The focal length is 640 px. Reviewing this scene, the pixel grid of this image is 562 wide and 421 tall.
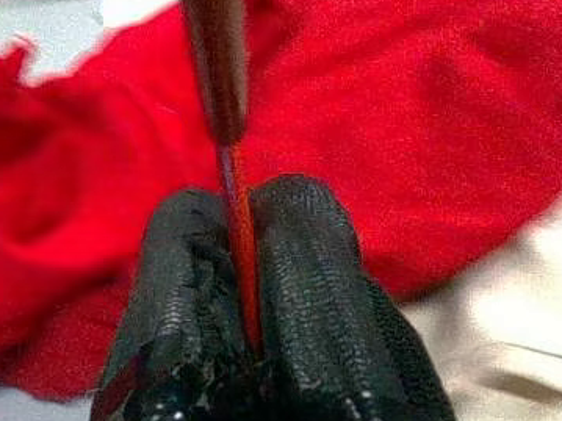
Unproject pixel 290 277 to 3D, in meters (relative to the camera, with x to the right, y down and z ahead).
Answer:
(0.001, 0.007, 0.068)

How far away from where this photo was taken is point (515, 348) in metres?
0.177

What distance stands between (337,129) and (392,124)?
0.068 ft

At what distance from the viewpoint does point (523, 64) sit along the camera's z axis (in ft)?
0.820

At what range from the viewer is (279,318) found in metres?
0.065

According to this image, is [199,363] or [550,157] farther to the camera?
[550,157]

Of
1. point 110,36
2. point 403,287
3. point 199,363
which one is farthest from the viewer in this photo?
point 110,36

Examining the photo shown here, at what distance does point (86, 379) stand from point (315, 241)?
160 millimetres

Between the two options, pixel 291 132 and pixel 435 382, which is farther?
pixel 291 132

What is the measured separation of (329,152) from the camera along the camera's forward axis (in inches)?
9.25

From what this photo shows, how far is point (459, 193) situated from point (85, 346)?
13.1 centimetres

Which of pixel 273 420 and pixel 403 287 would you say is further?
pixel 403 287

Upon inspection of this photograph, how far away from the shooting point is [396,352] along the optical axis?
0.208ft

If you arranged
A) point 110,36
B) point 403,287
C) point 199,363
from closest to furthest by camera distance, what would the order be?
point 199,363 < point 403,287 < point 110,36

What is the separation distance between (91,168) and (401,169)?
4.21 inches

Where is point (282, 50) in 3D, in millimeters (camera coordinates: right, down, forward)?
(0, -78, 307)

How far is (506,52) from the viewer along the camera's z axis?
25.5 centimetres

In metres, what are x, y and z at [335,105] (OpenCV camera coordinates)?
(0.022, -0.043, 0.261)

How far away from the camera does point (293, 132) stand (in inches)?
9.99

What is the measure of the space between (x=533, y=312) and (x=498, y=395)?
0.087 ft

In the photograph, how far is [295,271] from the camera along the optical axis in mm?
69

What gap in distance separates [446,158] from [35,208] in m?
0.139

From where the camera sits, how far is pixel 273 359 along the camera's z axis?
63 mm
